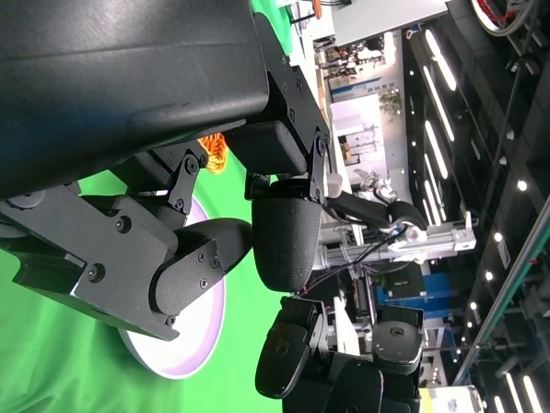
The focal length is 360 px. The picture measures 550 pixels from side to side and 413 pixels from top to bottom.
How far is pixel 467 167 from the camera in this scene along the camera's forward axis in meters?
5.67

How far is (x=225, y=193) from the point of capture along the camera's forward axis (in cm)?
56.4

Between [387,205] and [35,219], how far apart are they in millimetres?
2215

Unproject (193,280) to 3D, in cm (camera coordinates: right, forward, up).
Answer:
(-2.4, 10.6, -2.2)

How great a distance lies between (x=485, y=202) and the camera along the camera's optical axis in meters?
5.79

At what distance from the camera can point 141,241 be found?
3.59 inches

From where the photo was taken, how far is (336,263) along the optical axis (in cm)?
272.3

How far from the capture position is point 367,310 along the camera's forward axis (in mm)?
3289

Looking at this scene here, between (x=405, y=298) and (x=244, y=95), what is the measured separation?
350.0 centimetres

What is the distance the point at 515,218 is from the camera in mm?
5114

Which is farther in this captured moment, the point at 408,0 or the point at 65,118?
the point at 408,0

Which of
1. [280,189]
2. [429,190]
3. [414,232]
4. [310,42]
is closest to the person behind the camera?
[280,189]

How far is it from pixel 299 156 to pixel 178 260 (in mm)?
56

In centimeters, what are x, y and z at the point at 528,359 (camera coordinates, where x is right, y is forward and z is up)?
(398.4, 558.2, -240.0)

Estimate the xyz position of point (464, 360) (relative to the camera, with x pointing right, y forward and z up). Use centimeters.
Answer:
(315.0, 591.1, -256.4)

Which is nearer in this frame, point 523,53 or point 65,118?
point 65,118

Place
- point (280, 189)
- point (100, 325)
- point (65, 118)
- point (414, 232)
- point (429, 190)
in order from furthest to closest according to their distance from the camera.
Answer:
1. point (429, 190)
2. point (414, 232)
3. point (100, 325)
4. point (280, 189)
5. point (65, 118)

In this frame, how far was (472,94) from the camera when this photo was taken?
5.14 metres

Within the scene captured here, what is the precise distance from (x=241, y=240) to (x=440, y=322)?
22.498 feet

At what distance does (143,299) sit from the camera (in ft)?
0.30

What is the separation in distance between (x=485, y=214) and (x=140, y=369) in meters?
6.49

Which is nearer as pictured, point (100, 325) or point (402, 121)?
point (100, 325)

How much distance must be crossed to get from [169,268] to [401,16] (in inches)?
51.09
